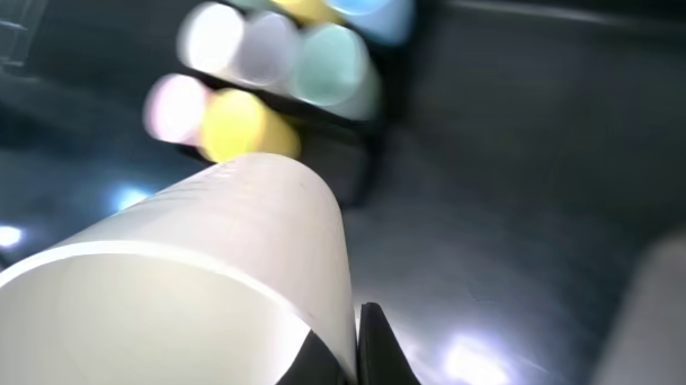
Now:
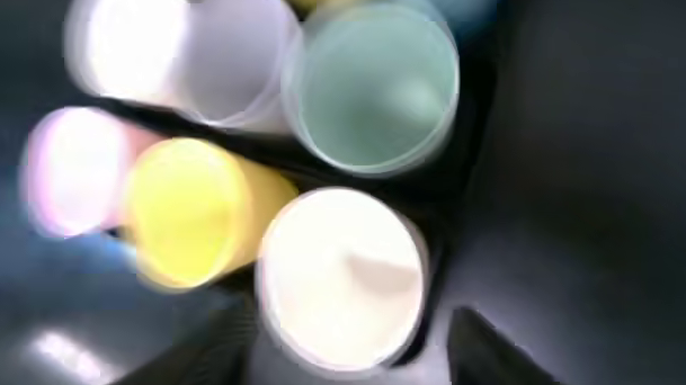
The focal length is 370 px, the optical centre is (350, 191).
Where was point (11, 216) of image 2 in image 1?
[119, 151]
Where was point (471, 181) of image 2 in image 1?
[396, 134]
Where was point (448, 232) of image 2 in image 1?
[380, 163]
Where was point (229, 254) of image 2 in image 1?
[251, 151]
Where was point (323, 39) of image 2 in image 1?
[308, 44]
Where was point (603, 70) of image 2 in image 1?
[473, 72]
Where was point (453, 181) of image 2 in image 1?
[386, 134]
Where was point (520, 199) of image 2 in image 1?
[422, 145]
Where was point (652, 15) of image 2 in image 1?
[501, 42]
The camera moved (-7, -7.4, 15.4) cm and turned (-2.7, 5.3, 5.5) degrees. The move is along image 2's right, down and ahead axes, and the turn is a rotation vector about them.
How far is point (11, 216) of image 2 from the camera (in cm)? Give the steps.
Match in image 1: (119, 151)
Lens distortion: small
Without the rotation = (119, 151) rotated by (2.7, -5.3, -5.5) degrees = (63, 156)
Disparity in y = 156 - 216 = -60 px
Pixels from centre = 156 - 191 = -35 px
Depth = (focal length * move down - pixels from centre * move ahead) / disparity = (370 * (-7.4) - (-35) * 15.4) / (-60) = (-2738 - (-539)) / (-60) = -2199 / (-60) = 36.6 cm
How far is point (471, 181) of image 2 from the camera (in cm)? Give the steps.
Match in image 1: (396, 134)
Lens distortion: small
Without the rotation = (396, 134) rotated by (2.7, -5.3, -5.5) degrees = (355, 114)
Disparity in x = 355 - 471 = -116 px
Pixels from centre = 355 - 350 = 5 px
Depth = (focal length * move right - pixels from centre * move ahead) / disparity = (370 * (-7) - 5 * 15.4) / (-116) = (-2590 - 77) / (-116) = -2667 / (-116) = 23.0 cm
